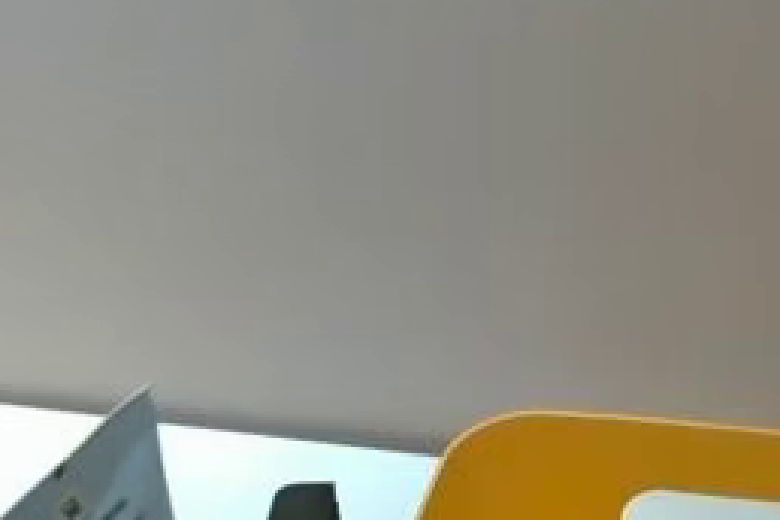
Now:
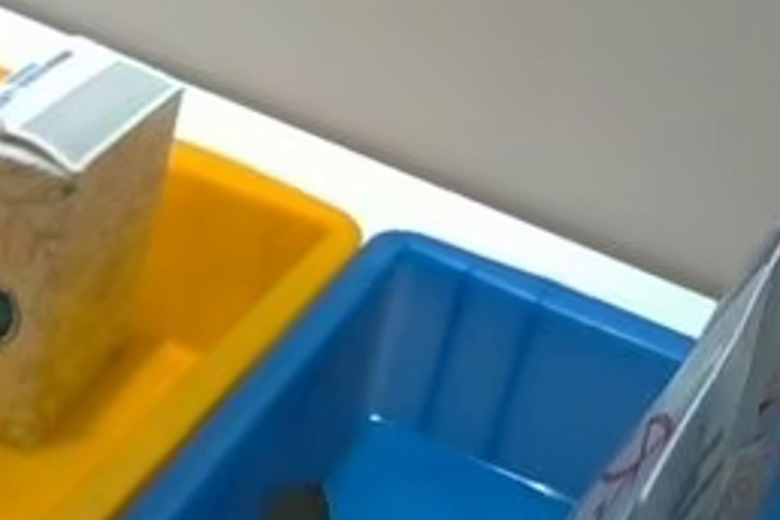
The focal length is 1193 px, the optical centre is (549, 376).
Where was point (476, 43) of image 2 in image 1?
[79, 299]
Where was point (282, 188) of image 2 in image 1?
out of view
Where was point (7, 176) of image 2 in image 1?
out of view
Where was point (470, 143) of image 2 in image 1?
[113, 376]
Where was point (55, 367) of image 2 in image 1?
out of view
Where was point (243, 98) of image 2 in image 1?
out of view
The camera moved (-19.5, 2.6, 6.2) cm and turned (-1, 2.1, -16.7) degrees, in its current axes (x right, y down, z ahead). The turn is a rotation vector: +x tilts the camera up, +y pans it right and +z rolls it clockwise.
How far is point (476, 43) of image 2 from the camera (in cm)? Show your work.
Match in image 1: (79, 299)
Lens distortion: small
Corrected for the turn = (79, 299) rotated by (1, -2.1, 16.7) degrees = (73, 137)
Parallax in x = 73 − 476 = -403 px
Pixels from centre = 73 − 549 = -476 px
Depth = (focal length × move right − pixels from centre × move ahead) / parallax = (1193 × (-19.5) − (-476) × 6.2) / (-403) = (-23263.5 − (-2951.2)) / (-403) = -20312.3 / (-403) = 50.4 cm
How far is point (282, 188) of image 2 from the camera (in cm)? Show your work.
Match in image 1: out of view, so can't triangulate
Depth ≈ 35.7 cm
